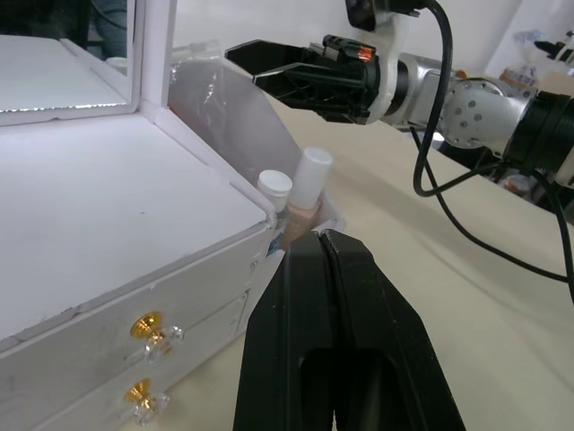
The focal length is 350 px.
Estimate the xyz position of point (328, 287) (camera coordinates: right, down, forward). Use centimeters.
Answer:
(0.9, 1.5, 7.0)

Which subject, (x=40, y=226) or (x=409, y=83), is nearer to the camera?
(x=40, y=226)

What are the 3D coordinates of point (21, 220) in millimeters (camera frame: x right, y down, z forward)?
(-112, 3, 148)

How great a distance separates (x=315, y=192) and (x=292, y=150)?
39mm

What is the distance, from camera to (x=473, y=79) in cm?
28.0

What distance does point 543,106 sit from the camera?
0.859ft

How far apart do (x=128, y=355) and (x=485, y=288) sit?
400 millimetres

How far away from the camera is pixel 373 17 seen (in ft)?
0.84

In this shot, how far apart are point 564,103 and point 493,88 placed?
0.161 ft

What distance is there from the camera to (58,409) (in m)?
0.14

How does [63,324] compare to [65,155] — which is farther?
[65,155]

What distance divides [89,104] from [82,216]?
10.1 cm

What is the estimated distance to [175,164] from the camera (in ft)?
0.70

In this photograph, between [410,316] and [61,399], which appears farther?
[61,399]

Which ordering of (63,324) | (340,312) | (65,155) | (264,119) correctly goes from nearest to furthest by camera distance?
(340,312) < (63,324) < (65,155) < (264,119)

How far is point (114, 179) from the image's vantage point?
0.620ft

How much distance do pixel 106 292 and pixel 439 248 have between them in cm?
42.0

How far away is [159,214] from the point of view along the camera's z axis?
174 mm

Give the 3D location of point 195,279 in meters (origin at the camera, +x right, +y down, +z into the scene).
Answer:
(-0.043, 0.032, 0.168)

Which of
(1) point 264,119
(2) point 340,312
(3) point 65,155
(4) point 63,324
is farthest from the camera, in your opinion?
(1) point 264,119

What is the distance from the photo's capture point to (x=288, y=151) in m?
0.28

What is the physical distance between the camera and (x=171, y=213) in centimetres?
17.7

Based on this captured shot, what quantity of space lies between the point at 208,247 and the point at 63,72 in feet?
0.55
